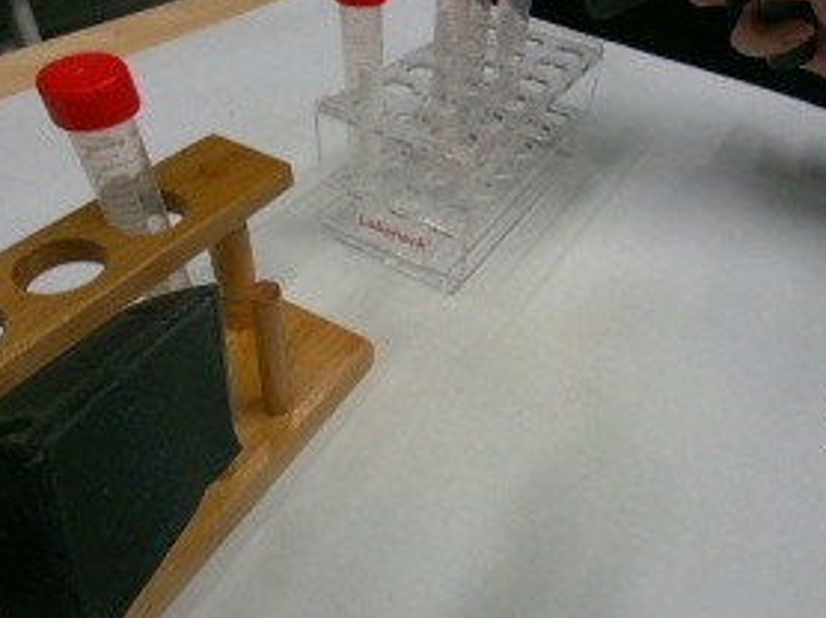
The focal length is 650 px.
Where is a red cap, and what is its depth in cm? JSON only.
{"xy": [87, 90], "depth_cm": 15.1}
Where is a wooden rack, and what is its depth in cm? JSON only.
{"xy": [236, 182], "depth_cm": 20.8}
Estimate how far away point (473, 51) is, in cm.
29.6
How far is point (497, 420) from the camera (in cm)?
25.5
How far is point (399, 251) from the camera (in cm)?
31.1
